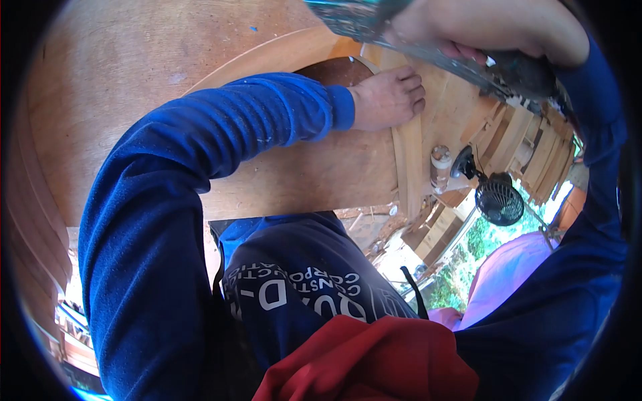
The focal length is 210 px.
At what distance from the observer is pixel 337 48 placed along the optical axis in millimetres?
207

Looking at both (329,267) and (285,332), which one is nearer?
(285,332)

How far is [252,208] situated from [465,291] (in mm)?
6291

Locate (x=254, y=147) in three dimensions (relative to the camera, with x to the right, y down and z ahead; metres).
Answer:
(-0.063, -0.045, 0.193)

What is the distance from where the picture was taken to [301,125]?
0.689ft

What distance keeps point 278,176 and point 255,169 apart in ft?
0.150

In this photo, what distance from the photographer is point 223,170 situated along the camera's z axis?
18.5cm

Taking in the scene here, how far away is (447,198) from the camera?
2.258 metres

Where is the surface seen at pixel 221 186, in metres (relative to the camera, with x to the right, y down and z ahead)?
(-0.158, -0.010, 0.312)

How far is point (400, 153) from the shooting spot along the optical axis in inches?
15.65

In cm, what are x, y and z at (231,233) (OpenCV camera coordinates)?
(-21.1, 9.9, 46.3)

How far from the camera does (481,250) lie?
5.207 metres

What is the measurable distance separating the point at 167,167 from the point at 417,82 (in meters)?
0.332

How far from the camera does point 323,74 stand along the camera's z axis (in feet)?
0.869

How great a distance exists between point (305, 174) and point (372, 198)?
205 millimetres

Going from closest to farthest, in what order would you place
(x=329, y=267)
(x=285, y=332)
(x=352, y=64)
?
(x=285, y=332) < (x=329, y=267) < (x=352, y=64)

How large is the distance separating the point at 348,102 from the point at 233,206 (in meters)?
0.258

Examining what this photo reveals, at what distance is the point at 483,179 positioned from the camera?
0.541m

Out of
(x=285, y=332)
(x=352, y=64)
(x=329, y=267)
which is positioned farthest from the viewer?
(x=352, y=64)

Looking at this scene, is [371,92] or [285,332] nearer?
[285,332]

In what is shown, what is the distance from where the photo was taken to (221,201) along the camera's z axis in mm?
330

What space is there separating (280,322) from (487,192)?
69.3 centimetres
